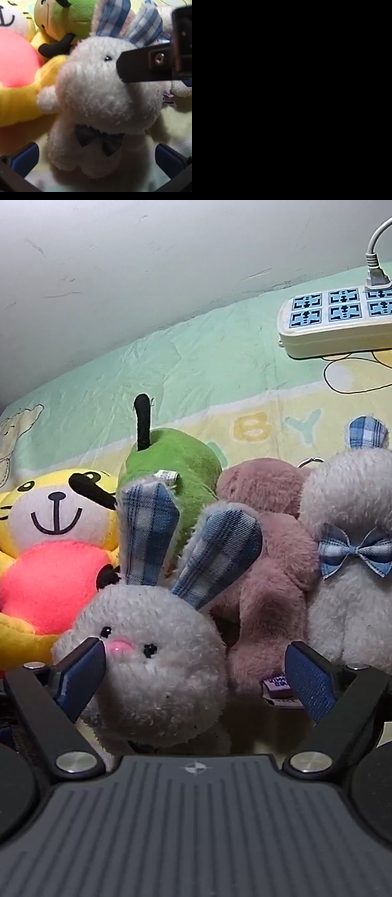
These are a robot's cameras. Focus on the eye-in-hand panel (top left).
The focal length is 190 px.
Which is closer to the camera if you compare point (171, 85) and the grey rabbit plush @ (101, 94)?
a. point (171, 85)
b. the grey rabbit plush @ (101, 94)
b
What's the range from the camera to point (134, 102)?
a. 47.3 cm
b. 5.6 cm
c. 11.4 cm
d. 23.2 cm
c
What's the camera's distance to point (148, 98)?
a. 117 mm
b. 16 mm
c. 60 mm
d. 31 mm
a
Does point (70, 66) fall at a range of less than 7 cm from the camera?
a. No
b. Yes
a
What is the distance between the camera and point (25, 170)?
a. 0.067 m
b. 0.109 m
b
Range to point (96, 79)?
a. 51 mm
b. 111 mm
b
